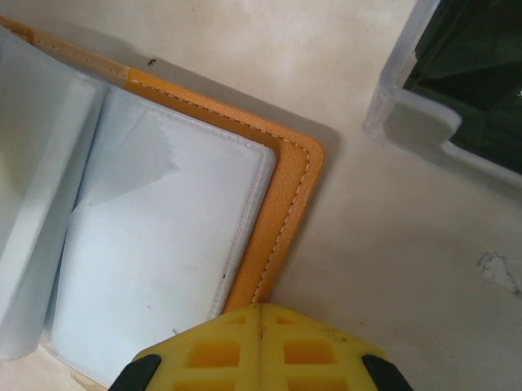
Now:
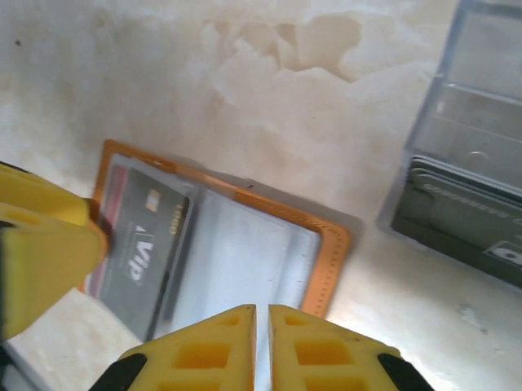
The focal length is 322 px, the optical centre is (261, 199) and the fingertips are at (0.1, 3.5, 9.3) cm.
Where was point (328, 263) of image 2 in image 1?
[287, 198]
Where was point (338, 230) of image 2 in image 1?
[305, 143]
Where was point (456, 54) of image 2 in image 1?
out of view
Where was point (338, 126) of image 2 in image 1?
out of view
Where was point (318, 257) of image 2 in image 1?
[270, 187]
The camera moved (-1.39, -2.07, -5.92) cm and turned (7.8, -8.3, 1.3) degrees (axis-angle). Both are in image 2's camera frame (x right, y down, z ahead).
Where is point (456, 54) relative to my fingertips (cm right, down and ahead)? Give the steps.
Match in image 1: out of view, so can't triangulate
Depth by eye ≈ 12.0 cm
Right of the camera ≈ 7.4 cm
Down from the camera ≈ -5.5 cm
From the fingertips = (right, down, depth) − fingertips = (7.4, -5.5, 12.0) − (0.1, 3.5, 9.3) = (7.3, -9.0, 2.7) cm
Would closing now pinch that exact spot? no
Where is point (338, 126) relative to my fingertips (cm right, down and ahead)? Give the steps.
Match in image 1: out of view, so can't triangulate
Depth by eye ≈ 14.0 cm
Right of the camera = (x − centre x) × depth ÷ focal length = (338 − 261) × 14.0 ÷ 322 = 3.3 cm
Down from the camera = (y − centre y) × depth ÷ focal length = (126 − 199) × 14.0 ÷ 322 = -3.2 cm
From the fingertips = (right, down, depth) − fingertips = (3.3, -3.2, 14.0) − (0.1, 3.5, 9.3) = (3.2, -6.7, 4.7) cm
Would closing now pinch that exact spot? no
